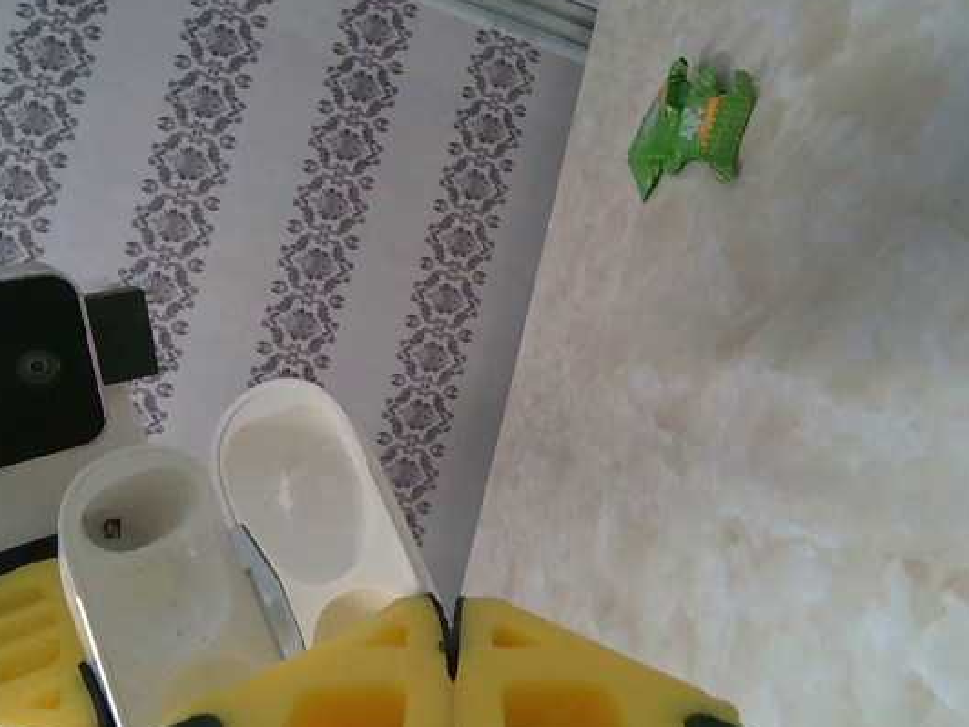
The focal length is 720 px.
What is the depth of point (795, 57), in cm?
36.3
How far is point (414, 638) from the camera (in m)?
0.08
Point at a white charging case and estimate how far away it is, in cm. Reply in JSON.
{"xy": [175, 624], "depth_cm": 10.0}
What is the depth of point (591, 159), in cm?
61.4
